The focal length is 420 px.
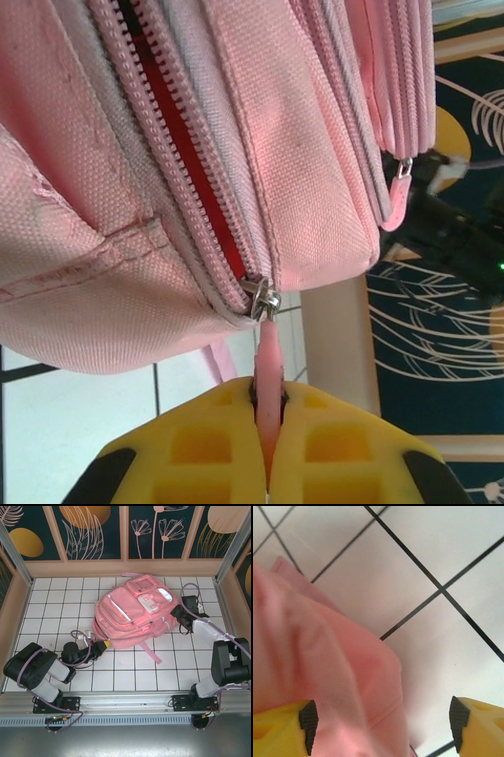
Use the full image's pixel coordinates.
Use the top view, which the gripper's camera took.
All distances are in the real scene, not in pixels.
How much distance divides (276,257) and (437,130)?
2.449 ft

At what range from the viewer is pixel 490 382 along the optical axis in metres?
0.695

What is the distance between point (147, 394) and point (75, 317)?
0.381 feet

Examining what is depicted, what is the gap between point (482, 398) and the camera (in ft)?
2.284

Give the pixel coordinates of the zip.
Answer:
(175, 137)

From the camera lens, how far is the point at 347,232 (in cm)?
12.6

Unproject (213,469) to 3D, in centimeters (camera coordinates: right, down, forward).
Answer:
(-0.5, 3.1, 5.9)

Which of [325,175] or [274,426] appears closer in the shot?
[274,426]

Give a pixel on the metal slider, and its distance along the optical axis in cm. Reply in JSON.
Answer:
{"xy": [261, 299], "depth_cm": 11.0}

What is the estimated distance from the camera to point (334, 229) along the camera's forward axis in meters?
0.123

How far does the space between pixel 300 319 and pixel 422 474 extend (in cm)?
64.0

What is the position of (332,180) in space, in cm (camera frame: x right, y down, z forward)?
(2.2, -2.0, 11.6)

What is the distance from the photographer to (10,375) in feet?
0.456

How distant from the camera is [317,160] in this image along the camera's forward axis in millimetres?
111

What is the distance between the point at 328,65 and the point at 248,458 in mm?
87

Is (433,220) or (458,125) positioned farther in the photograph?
(458,125)

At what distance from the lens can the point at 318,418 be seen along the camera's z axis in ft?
0.241

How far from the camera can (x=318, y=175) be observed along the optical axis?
113 mm

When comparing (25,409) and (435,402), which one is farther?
(435,402)
